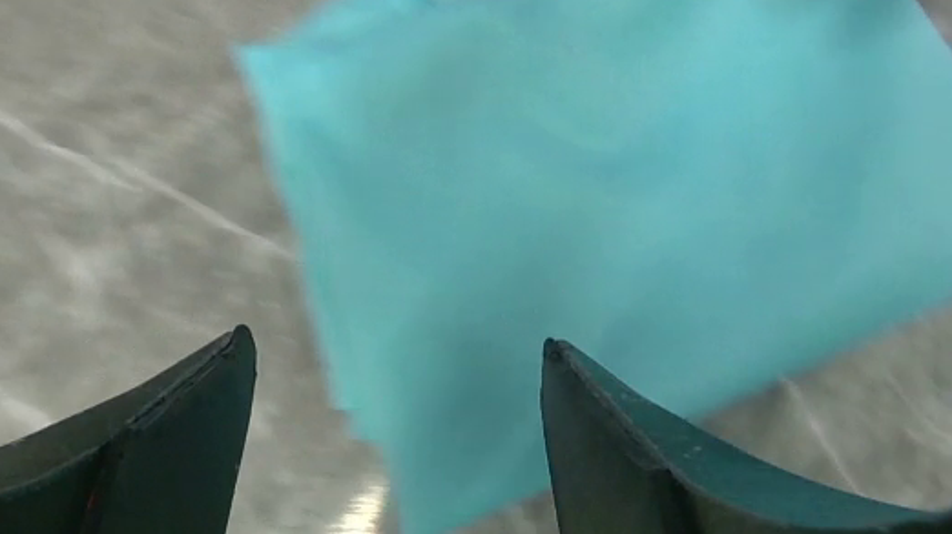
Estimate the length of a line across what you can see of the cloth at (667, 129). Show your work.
True size ≈ 24.9 cm
Opposite edges: (308, 295), (921, 13)
Size in pixels = √((921 − 308)² + (295 − 13)²) = 675 px
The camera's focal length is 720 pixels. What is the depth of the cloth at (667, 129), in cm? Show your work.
Distance = focal length × true size ÷ size in pixels = 720 × 24.9 ÷ 675 = 26.6 cm
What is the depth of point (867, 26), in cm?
25.6
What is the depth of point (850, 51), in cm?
25.2
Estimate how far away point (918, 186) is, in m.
0.240
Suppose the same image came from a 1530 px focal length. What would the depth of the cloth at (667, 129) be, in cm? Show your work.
Distance = focal length × true size ÷ size in pixels = 1530 × 24.9 ÷ 675 = 56.4 cm
